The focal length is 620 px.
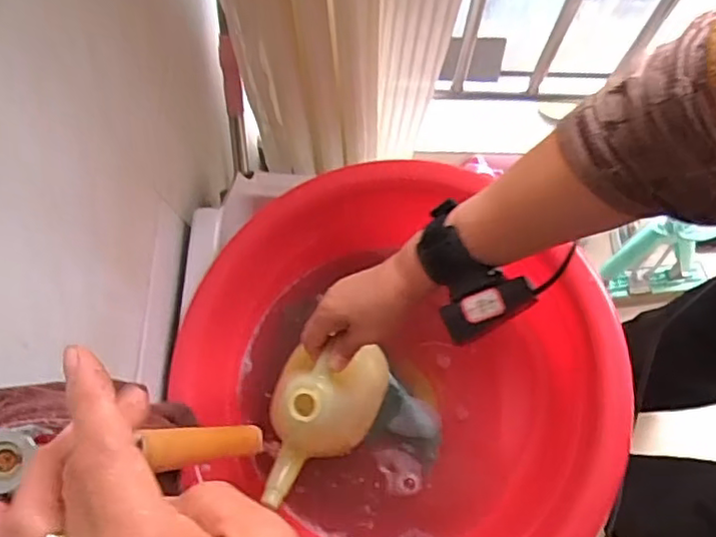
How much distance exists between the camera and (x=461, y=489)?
68.1 cm

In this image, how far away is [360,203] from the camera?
0.680 metres

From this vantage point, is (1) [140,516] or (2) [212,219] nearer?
(1) [140,516]

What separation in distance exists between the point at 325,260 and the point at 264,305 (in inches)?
3.64

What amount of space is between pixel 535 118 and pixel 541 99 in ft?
0.198

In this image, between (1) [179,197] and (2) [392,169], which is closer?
(2) [392,169]

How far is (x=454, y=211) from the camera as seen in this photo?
43.8cm

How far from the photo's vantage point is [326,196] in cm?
67.3

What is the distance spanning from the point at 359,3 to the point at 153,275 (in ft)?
1.193

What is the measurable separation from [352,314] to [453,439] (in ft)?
0.945

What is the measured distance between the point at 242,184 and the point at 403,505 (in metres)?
0.420

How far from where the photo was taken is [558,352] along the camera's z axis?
68.7cm

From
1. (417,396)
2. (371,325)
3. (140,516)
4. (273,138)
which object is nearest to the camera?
(140,516)

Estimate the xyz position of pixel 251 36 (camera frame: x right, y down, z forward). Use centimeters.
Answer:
(-12.1, -26.4, 70.2)

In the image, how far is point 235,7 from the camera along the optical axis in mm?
663

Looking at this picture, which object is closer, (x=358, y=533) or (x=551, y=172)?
(x=551, y=172)

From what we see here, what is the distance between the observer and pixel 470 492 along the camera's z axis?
67.8 cm

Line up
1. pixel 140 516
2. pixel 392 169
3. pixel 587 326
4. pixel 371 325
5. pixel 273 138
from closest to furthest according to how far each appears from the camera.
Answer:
1. pixel 140 516
2. pixel 371 325
3. pixel 587 326
4. pixel 392 169
5. pixel 273 138

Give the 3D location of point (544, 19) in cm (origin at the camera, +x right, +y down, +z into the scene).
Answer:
(31.2, -41.6, 102.9)

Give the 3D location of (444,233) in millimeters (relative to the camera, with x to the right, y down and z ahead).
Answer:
(62, -25, 441)

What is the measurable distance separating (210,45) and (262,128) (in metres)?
0.135

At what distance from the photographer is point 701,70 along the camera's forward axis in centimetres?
30.6

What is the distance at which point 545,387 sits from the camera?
2.256 ft
